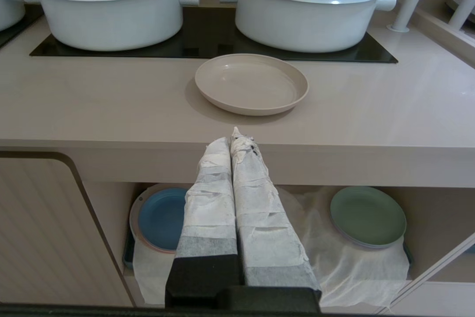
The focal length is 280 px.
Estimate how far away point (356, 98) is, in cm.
49.7
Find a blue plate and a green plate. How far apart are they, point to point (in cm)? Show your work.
Blue plate: at (161, 214), depth ~ 80.3 cm
Green plate: at (366, 212), depth ~ 80.6 cm
Difference across the image ~ 58.8 cm
Depth difference = 80.6 - 80.3 = 0.3 cm
Total distance = sqrt(difference across the image**2 + depth difference**2) = sqrt(58.8**2 + 0.3**2) = 58.8 cm
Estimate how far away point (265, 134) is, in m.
0.418
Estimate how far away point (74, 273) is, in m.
0.685
